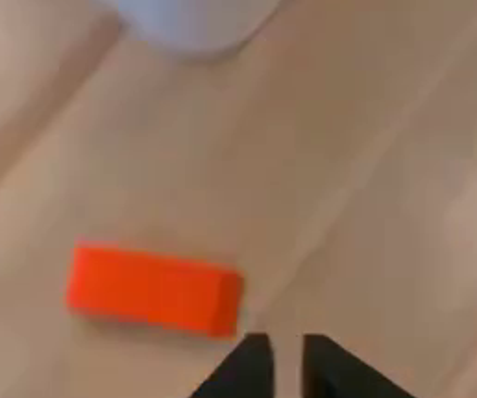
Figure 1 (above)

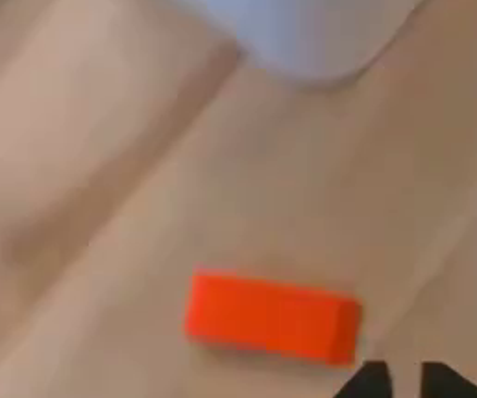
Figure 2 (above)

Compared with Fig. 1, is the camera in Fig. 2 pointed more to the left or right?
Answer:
left
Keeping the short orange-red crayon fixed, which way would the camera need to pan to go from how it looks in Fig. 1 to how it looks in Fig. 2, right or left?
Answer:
left
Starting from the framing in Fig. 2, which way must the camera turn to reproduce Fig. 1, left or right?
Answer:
right
